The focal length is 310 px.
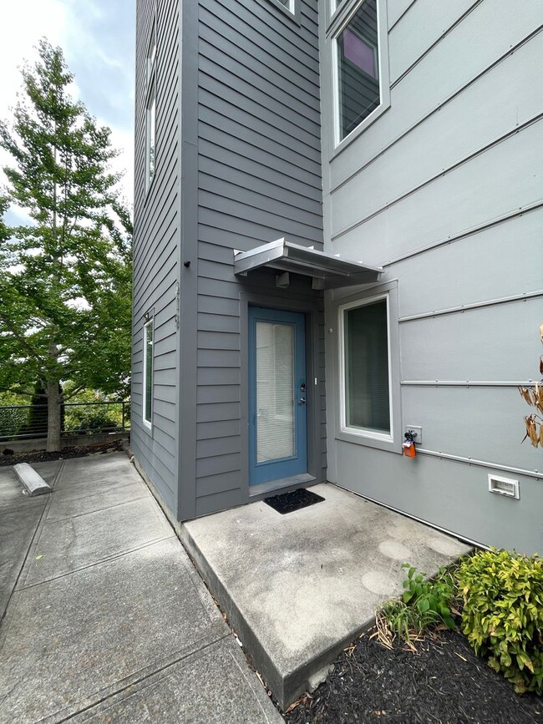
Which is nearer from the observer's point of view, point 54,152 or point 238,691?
point 238,691

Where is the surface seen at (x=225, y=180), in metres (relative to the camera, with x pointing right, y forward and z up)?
(-0.47, 3.12, 1.85)

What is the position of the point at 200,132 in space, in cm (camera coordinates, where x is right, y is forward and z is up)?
(-69, 299, 225)

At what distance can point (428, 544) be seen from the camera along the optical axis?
7.53 feet

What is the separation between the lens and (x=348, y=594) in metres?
1.79

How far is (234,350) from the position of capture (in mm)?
3057

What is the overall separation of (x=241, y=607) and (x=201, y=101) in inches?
166

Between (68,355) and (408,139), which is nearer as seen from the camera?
(408,139)

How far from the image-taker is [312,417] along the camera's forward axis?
3617 millimetres

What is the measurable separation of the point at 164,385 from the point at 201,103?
9.54 feet

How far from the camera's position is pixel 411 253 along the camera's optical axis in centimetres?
277

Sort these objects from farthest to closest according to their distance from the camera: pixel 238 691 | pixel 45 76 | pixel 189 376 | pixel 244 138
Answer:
pixel 45 76 > pixel 244 138 > pixel 189 376 > pixel 238 691

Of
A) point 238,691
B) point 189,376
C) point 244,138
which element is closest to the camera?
point 238,691

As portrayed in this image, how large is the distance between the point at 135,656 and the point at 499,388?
108 inches

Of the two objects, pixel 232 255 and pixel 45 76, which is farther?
pixel 45 76

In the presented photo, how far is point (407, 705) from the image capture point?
1.26 metres

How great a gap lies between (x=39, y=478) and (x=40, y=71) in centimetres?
846

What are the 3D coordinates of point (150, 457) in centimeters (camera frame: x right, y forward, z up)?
(-160, 404, -126)

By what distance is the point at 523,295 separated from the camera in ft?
6.70

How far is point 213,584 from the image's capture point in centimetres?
204

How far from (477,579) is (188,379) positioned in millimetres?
2371

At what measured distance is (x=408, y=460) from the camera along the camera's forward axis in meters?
2.75

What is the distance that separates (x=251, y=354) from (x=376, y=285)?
1.46 m
